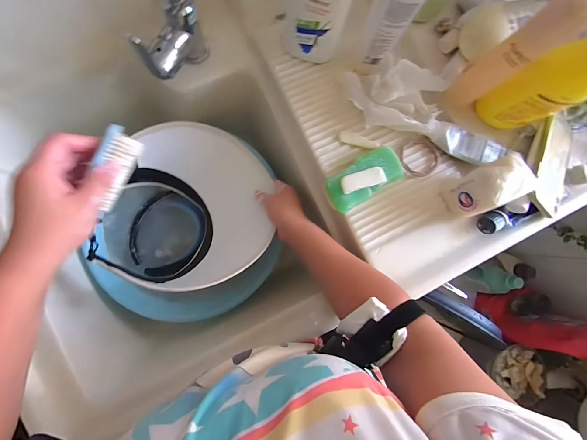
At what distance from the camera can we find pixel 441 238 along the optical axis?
1.281 ft

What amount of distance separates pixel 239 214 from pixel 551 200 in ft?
1.58

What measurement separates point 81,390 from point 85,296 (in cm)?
14.3

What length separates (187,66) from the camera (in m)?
0.42

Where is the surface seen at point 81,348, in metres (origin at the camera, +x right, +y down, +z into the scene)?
(-0.329, 0.199, 0.423)

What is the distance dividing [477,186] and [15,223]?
475 mm

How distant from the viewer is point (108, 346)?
1.464ft

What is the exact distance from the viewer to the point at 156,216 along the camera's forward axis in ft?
1.65

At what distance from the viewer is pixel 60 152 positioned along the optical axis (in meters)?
0.24

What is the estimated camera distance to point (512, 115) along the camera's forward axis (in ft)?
1.20

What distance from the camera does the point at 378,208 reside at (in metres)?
0.39

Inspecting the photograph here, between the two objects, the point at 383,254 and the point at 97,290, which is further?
the point at 97,290

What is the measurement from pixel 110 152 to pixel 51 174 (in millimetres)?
51

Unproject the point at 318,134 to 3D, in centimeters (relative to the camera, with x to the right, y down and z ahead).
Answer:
(3.6, -12.1, 38.7)

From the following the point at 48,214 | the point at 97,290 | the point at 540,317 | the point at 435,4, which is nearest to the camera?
the point at 48,214

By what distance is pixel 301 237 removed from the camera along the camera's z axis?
380 millimetres

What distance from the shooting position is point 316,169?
0.40 m

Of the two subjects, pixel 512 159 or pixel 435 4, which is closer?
pixel 512 159

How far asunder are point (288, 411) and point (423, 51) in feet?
1.59

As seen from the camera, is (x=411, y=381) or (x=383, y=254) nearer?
(x=411, y=381)

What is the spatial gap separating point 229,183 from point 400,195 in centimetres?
27.9

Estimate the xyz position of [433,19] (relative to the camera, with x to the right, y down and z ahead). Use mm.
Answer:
(210, -301, 410)

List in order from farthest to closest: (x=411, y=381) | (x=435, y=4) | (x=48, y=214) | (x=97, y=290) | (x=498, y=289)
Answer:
(x=498, y=289)
(x=97, y=290)
(x=435, y=4)
(x=411, y=381)
(x=48, y=214)
